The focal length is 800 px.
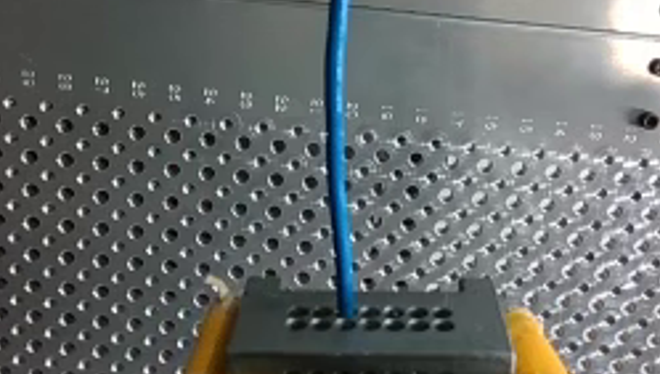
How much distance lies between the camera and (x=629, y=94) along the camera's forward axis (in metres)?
0.443

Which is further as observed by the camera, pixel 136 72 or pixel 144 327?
pixel 144 327

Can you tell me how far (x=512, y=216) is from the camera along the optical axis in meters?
0.465

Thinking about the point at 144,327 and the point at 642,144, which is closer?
the point at 642,144

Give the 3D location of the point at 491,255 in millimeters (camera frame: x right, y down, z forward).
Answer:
(97, 41, 473)

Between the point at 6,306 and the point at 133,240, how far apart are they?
3.56 inches

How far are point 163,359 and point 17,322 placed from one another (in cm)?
9.0

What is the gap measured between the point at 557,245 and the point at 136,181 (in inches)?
9.85

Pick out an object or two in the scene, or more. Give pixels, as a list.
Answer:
- dark connector (367, 346)

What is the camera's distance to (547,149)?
45.4cm

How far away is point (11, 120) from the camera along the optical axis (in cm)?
45.8

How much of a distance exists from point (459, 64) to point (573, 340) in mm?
187

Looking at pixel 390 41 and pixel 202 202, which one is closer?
pixel 390 41

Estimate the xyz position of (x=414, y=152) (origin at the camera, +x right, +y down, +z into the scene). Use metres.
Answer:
(0.049, -0.020, 0.456)

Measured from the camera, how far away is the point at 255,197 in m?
0.468

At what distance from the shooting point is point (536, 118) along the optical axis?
44.9 cm

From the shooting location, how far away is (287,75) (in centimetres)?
44.7

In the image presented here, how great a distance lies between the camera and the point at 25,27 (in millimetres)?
444
